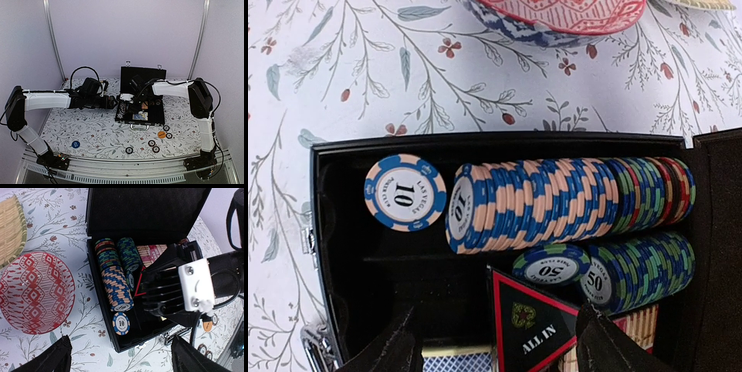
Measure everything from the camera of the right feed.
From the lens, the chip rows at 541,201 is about 3.9 inches away.
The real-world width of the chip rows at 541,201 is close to 1.4 inches.
